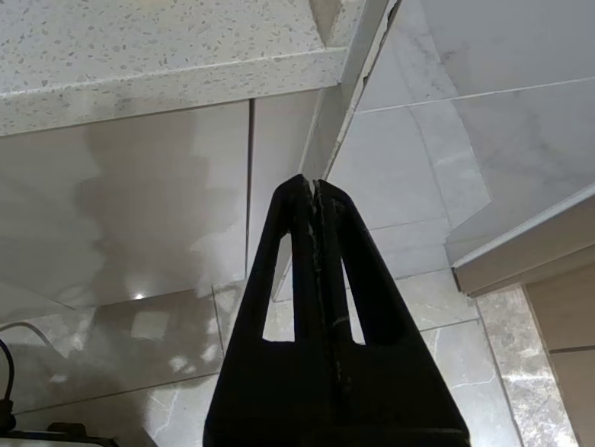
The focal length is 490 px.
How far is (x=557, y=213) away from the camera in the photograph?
73.3 centimetres

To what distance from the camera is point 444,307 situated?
3.448ft

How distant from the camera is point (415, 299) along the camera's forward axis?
3.467 feet

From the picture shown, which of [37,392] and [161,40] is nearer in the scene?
[161,40]

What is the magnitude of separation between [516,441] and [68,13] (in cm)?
103.9

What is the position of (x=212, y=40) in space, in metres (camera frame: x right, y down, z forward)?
(-0.051, -0.110, 0.289)

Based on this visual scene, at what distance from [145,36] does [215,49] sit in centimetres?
4.3

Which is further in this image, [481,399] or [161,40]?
[481,399]

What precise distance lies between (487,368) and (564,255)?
0.367m

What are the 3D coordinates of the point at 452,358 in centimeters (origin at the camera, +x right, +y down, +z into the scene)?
(31.3, 27.4, 102.0)

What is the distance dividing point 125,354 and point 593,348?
0.838 meters

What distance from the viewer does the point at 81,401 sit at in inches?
35.21

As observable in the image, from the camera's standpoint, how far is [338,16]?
0.282 meters

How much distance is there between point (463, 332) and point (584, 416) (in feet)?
0.814

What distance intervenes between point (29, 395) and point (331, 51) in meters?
0.904

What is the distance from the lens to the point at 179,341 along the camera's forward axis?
958 millimetres

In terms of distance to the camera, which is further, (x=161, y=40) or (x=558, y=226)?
(x=558, y=226)

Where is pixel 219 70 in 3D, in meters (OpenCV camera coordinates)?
(-0.047, -0.093, 0.292)

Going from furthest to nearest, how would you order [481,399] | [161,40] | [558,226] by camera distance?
1. [481,399]
2. [558,226]
3. [161,40]

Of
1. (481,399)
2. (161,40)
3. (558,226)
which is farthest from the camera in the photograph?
(481,399)

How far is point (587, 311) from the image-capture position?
0.837 m

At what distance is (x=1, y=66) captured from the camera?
268mm

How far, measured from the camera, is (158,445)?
35.15 inches
